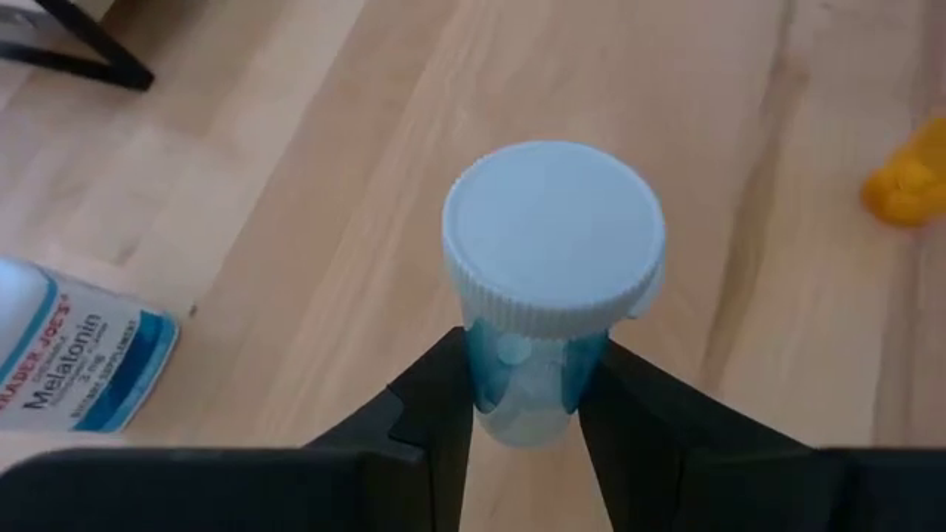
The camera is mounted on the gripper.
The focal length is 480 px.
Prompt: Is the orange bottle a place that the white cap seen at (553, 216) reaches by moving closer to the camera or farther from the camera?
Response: farther

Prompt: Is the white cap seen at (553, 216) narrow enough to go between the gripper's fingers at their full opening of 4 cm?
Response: yes

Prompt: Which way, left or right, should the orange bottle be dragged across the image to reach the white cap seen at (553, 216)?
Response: left

